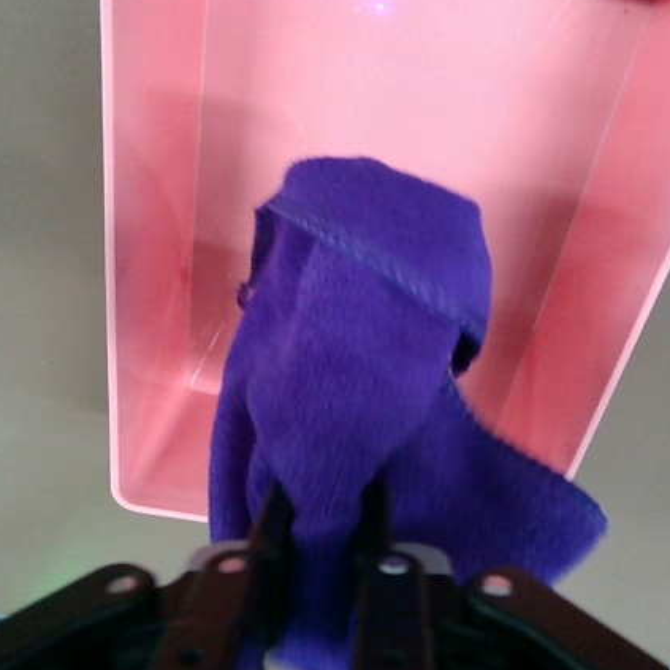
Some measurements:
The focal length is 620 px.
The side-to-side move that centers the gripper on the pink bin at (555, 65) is eleven centimetres right.
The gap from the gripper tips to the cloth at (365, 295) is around six centimetres.
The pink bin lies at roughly thirty-two centimetres from the camera.
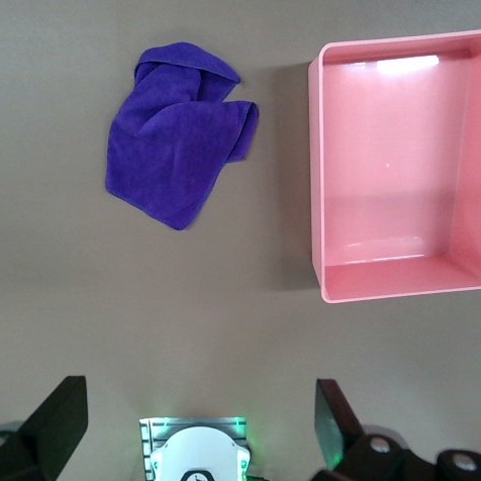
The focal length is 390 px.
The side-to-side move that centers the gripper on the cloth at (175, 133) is six centimetres left.
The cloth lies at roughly fifty-two centimetres from the camera.
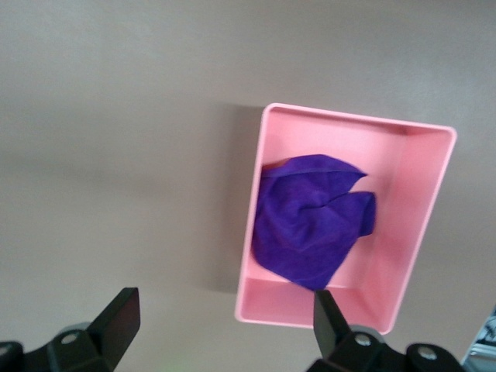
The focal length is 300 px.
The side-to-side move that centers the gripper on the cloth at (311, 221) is eleven centimetres right.
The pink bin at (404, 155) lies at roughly forty-seven centimetres from the camera.
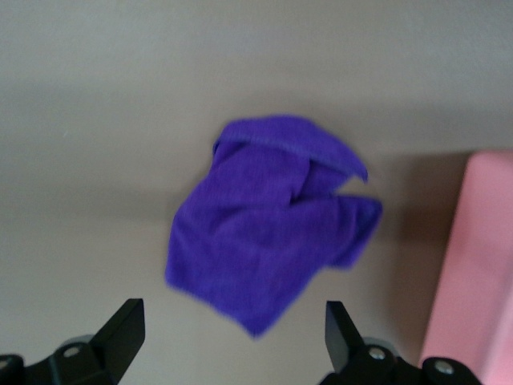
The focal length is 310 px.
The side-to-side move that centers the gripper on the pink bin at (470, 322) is twenty centimetres right.
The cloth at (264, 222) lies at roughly twenty-eight centimetres from the camera.
